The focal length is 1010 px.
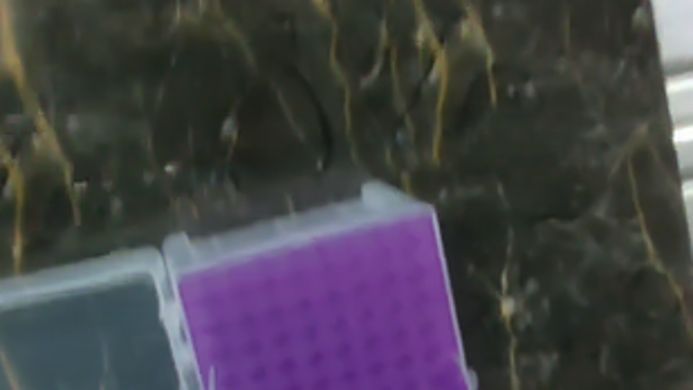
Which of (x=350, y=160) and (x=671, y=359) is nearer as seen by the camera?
(x=350, y=160)

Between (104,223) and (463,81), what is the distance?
0.13 meters

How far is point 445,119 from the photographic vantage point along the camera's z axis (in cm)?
35.2

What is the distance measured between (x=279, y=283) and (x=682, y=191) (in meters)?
0.16

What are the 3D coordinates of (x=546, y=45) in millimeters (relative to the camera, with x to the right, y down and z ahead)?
(67, -51, 356)

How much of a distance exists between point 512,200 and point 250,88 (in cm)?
10.2

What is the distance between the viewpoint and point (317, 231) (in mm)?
303

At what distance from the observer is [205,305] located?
29.7 centimetres

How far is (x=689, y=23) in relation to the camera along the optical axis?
1.213 ft

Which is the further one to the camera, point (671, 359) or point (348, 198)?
point (671, 359)

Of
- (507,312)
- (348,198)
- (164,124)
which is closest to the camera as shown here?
(164,124)

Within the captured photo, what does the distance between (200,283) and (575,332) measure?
154 millimetres

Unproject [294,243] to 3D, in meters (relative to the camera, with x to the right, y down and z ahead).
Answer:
(-0.015, 0.014, 0.300)

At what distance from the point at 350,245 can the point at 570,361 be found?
0.396ft

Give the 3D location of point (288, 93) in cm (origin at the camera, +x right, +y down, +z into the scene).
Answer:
(-1.9, -3.4, 33.6)

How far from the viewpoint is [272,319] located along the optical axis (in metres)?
0.30

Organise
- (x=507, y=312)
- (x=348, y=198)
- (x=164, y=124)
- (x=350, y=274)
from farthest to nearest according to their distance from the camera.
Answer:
(x=507, y=312) > (x=348, y=198) > (x=164, y=124) > (x=350, y=274)

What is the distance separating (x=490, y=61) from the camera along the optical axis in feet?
1.16

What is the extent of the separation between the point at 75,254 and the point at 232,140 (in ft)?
0.21

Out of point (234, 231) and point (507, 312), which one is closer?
point (234, 231)

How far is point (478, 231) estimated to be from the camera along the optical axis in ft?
1.19

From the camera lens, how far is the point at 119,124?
32.3cm

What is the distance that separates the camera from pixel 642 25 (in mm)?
364
